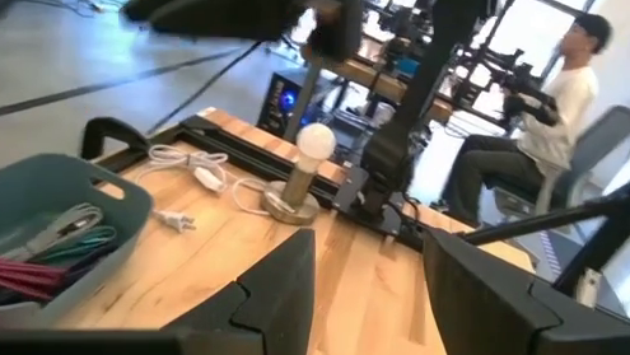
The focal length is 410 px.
Give the depth of point x=28, y=68 relative to the camera. Give it in meters.
Answer:
2.679 metres
Kindly provide the distance between point x=28, y=68 and point x=99, y=309. Give it in meters.
Answer:
2.881 metres
Does the camera see point x=99, y=309 at a greater distance than point x=175, y=190?
Answer:
no
Given point x=340, y=196 and point x=82, y=22, return the one closer to the camera.
Answer:
point x=340, y=196
i need the depth for point x=369, y=187
Give it in meters.
Answer:
0.721 metres
Please report the distance between the lens and point x=46, y=129. Give it in meters.
Answer:
2.192 metres
